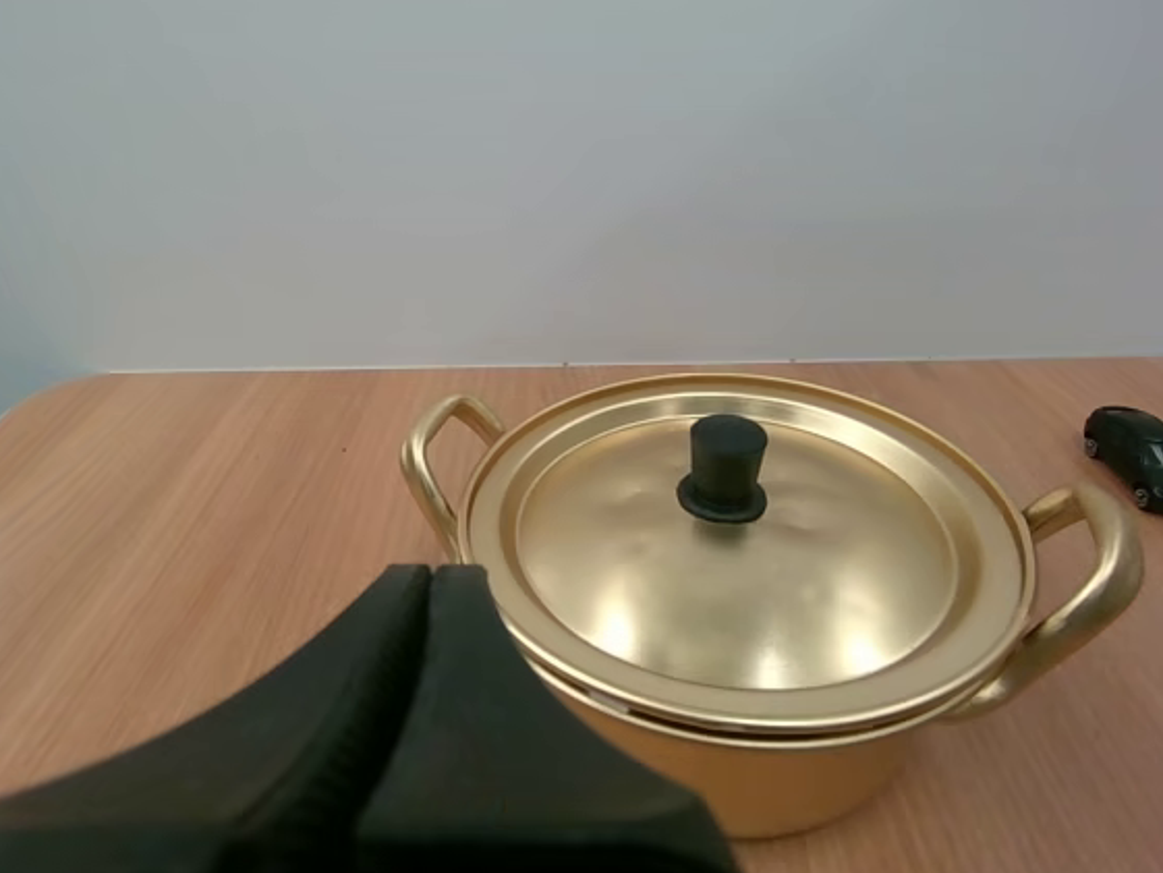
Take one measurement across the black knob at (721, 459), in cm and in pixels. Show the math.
True size ≈ 3.2 cm
Endpoints: (721, 415), (721, 523)
Size in pixels = 523 − 415 = 108 px
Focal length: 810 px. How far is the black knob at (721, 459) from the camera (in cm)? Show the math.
Depth = focal length × true size / size in pixels = 810 × 3.2 / 108 = 24.0 cm
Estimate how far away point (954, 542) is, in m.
0.237
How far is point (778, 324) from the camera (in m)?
0.474
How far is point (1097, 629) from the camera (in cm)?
19.5
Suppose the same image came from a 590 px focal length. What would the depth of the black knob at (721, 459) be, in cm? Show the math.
Depth = focal length × true size / size in pixels = 590 × 3.2 / 108 = 17.5 cm
